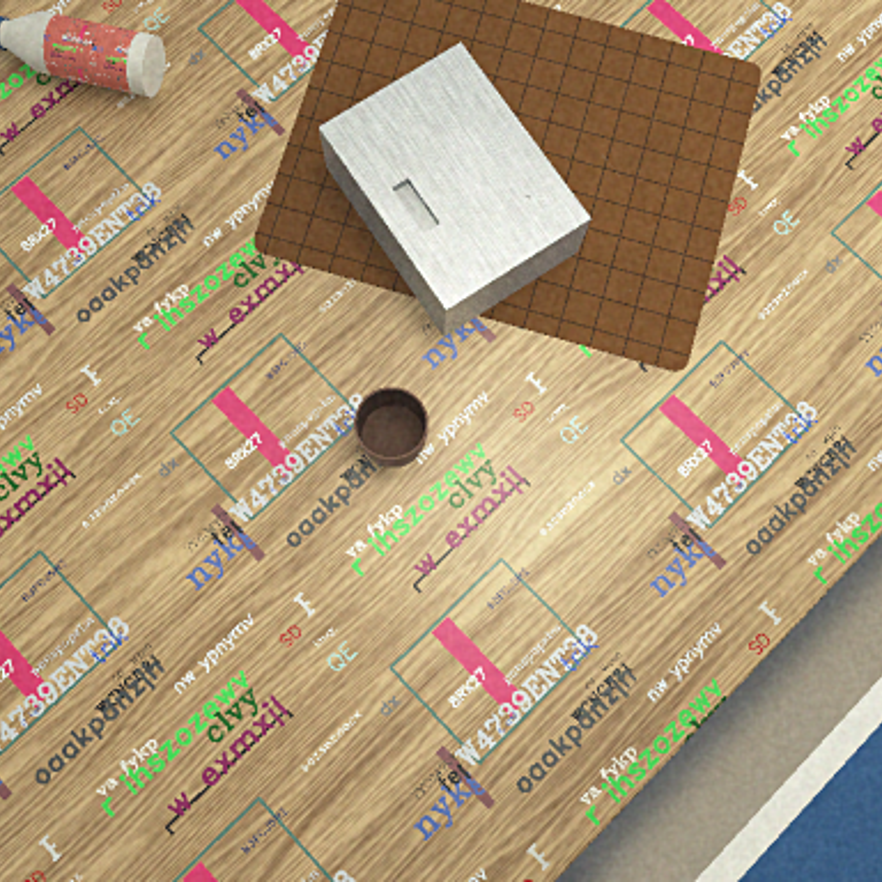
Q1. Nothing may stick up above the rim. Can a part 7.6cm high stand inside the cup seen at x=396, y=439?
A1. no

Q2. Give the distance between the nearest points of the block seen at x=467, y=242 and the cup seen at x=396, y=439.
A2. 7.3cm

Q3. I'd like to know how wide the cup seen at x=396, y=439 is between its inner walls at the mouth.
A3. 6.0cm

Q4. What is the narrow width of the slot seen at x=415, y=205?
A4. 1.7cm

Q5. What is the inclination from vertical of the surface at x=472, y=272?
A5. 90°

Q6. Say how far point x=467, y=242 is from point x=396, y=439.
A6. 18.7cm

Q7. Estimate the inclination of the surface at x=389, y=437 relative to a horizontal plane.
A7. 0°

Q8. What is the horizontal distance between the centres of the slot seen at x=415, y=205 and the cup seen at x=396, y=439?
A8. 19.1cm

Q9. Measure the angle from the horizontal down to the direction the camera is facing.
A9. 79°

